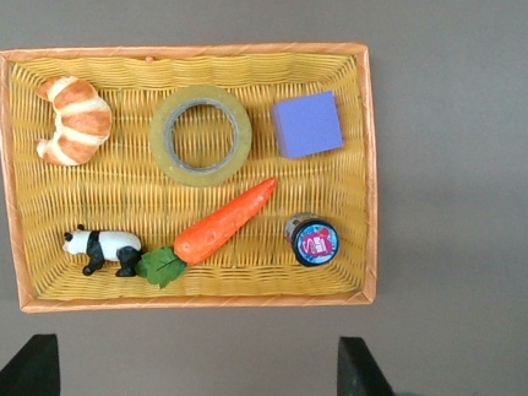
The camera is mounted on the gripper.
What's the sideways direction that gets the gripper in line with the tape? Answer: left
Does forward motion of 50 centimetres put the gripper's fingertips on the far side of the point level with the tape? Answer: yes
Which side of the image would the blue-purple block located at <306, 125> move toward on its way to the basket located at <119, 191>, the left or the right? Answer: left
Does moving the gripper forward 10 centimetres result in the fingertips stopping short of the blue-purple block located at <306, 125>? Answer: yes
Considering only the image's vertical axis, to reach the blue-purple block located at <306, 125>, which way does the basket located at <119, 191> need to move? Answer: up
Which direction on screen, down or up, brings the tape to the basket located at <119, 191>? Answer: down
